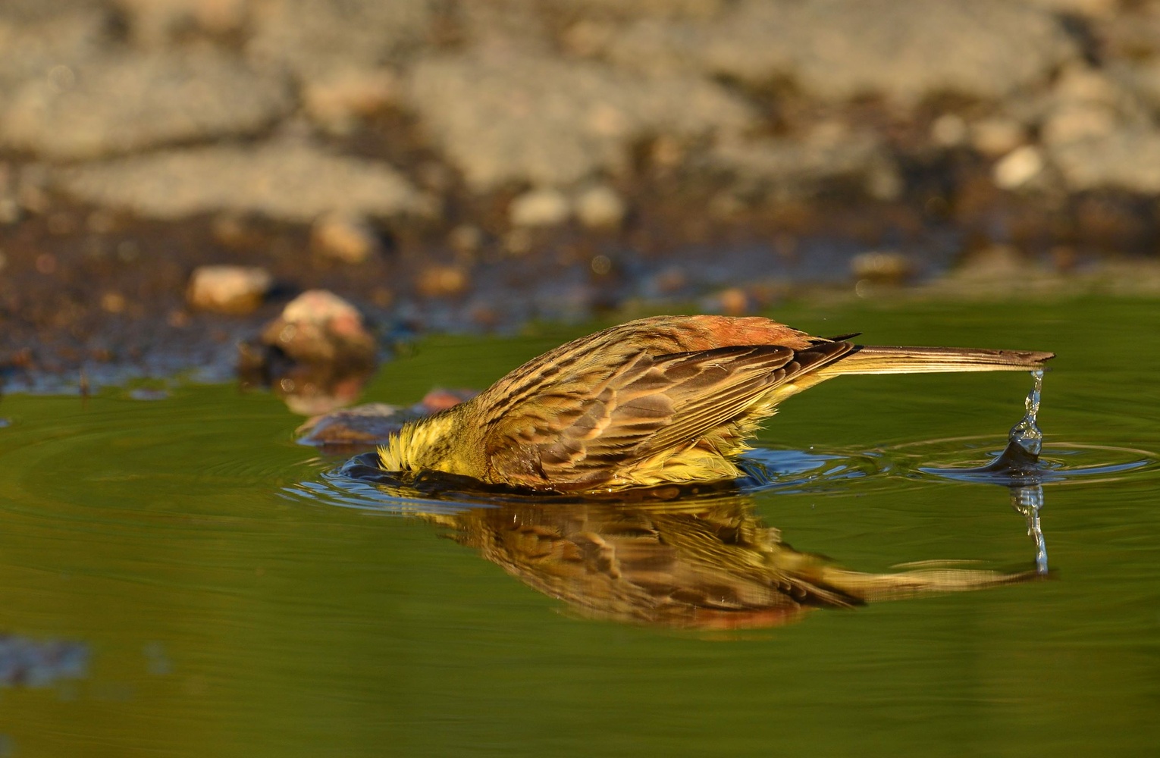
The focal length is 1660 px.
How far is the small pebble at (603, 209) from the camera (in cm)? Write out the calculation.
Endpoints: (575, 206), (626, 206)
True size: about 32.7 cm
Size in the image = 626 - 575 = 51 px
Distance = focal length * true size / size in the image = 1660 * 32.7 / 51 = 1064.4 cm
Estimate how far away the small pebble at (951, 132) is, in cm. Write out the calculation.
Endpoints: (930, 130), (968, 130)
True size: about 25.9 cm
Size in the image = 968 - 930 = 38 px
Distance = focal length * true size / size in the image = 1660 * 25.9 / 38 = 1131.4 cm
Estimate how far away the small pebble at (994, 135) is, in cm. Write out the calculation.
Endpoints: (970, 137), (1026, 137)
True size: about 38.8 cm
Size in the image = 1026 - 970 = 56 px
Distance = focal length * true size / size in the image = 1660 * 38.8 / 56 = 1150.1 cm
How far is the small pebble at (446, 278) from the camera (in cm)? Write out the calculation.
Endpoints: (416, 280), (469, 280)
True size: about 30.4 cm
Size in the image = 469 - 416 = 53 px
Distance = focal length * true size / size in the image = 1660 * 30.4 / 53 = 952.2 cm
